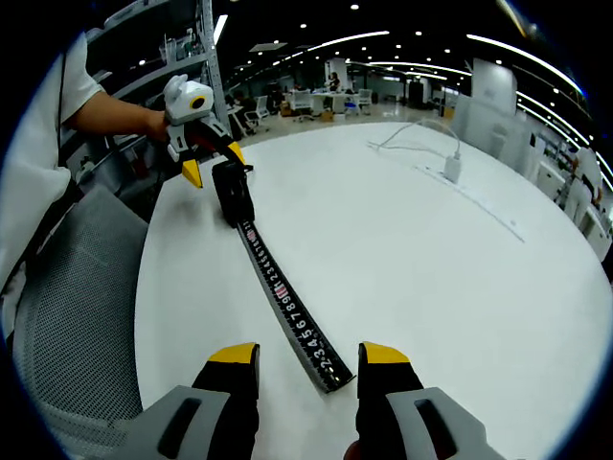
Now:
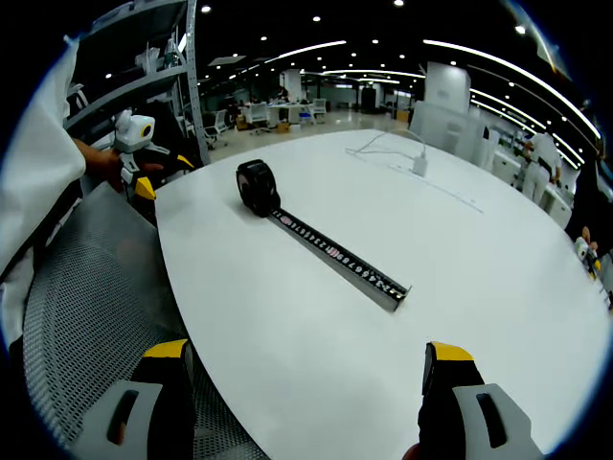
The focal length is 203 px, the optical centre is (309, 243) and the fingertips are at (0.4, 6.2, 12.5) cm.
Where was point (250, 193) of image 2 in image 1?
[222, 197]
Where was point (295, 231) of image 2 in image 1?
[254, 252]
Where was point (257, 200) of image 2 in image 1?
[226, 208]
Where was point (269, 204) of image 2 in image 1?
[240, 214]
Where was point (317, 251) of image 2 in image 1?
[265, 285]
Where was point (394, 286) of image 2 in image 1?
[337, 363]
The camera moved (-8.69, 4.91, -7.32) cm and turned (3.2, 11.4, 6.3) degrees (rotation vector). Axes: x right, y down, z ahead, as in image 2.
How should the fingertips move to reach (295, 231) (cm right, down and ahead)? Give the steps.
Same point in image 1: (254, 252)
Lens distortion: small
Corrected for the turn = (254, 252) rotated by (-3.2, -11.4, -6.3) degrees = (209, 273)
Parallax in x = 209 − 295 = -86 px
Pixels from centre = 209 − 309 = -100 px
Depth = (focal length × move right − pixels from centre × move ahead) / parallax = (203 × (-8.69) − (-100) × (-7.32)) / (-86) = (-1764.07 − 732) / (-86) = -2496.07 / (-86) = 29.0 cm
Right of the camera = (x − centre x) × depth / focal length = (295 − 309) × 29.0 / 203 = -2.0 cm
Down from the camera = (y − centre y) × depth / focal length = (231 − 243) × 29.0 / 203 = -1.7 cm
From the fingertips = (right, down, depth) − fingertips = (-2.0, -1.7, 29.0) − (0.4, 6.2, 12.5) = (-2.4, -7.9, 16.5) cm
If I closed now, would that point be between the fingertips? no
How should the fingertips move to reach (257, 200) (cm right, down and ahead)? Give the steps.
Same point in image 1: (226, 208)
Lens distortion: small
Corrected for the turn = (226, 208) rotated by (-3.2, -11.4, -6.3) degrees = (172, 229)
Parallax in x = 172 − 257 = -85 px
Pixels from centre = 172 − 309 = -137 px
Depth = (focal length × move right − pixels from centre × move ahead) / parallax = (203 × (-8.69) − (-137) × (-7.32)) / (-85) = (-1764.07 − 1002.84) / (-85) = -2766.91 / (-85) = 32.6 cm
Right of the camera ≈ -8.6 cm
Down from the camera ≈ -7.1 cm
From the fingertips = (right, down, depth) − fingertips = (-8.6, -7.1, 32.6) − (0.4, 6.2, 12.5) = (-9.0, -13.3, 20.1) cm
If I closed now, would that point be between the fingertips? no
